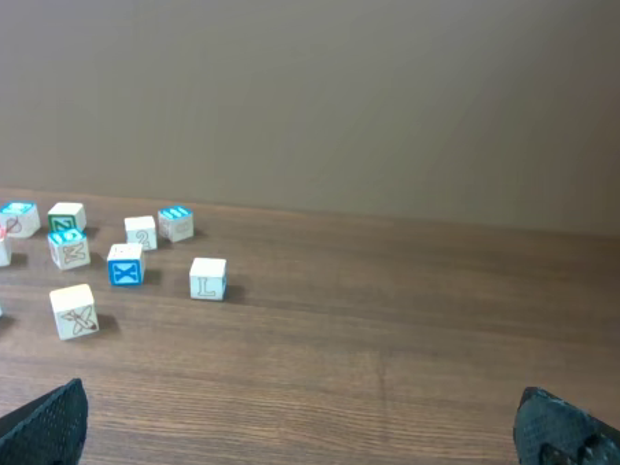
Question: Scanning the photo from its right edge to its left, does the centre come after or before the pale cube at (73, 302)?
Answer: before

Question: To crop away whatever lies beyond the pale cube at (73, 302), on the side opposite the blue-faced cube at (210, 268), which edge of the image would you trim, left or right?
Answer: left

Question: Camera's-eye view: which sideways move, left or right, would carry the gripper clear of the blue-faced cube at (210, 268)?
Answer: right

